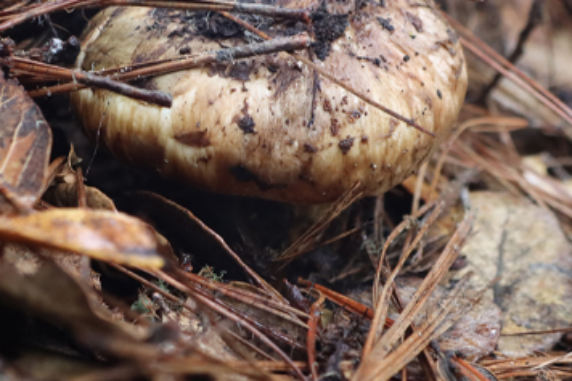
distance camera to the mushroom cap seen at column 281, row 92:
7 in
